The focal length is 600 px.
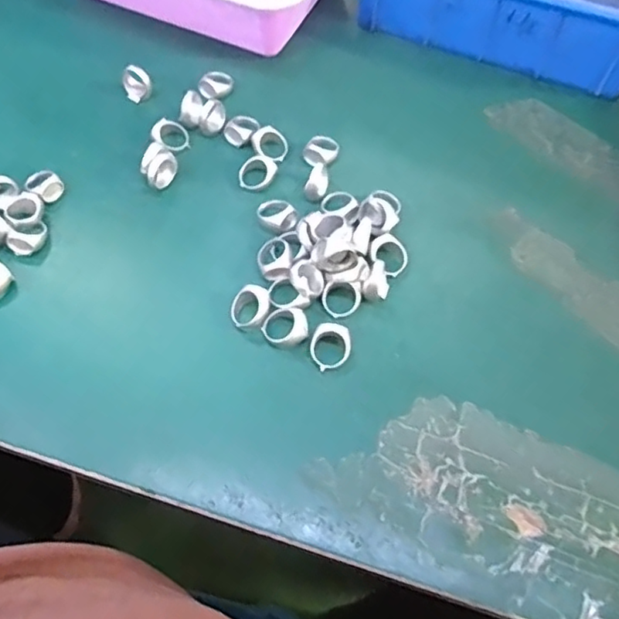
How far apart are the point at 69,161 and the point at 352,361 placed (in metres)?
0.263

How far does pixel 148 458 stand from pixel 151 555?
720mm

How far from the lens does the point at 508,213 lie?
0.434 metres

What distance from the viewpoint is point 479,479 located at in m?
0.344

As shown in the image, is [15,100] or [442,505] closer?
[442,505]

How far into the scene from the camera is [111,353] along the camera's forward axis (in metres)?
0.372

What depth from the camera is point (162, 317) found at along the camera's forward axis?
14.95 inches

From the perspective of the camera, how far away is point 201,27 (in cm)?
47.0

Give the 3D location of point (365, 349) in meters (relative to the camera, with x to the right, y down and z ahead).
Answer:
(0.034, 0.025, 0.379)

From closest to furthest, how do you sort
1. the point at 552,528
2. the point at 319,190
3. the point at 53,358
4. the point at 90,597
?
1. the point at 90,597
2. the point at 552,528
3. the point at 53,358
4. the point at 319,190

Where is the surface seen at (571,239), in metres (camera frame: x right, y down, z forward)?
(0.179, -0.048, 0.428)

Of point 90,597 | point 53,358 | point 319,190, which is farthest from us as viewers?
point 319,190

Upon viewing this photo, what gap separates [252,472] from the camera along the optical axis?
13.52 inches

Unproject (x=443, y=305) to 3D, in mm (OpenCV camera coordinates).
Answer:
(85, -3, 395)

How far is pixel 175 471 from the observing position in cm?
34.4

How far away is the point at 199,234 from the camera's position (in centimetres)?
41.1

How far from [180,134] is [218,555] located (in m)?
0.770

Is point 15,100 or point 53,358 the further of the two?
point 15,100

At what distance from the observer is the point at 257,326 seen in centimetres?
37.6

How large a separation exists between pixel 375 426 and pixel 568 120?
0.959 ft

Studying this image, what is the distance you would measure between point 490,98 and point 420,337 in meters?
0.224

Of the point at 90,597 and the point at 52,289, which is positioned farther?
the point at 52,289

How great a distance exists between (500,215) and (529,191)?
1.25 inches
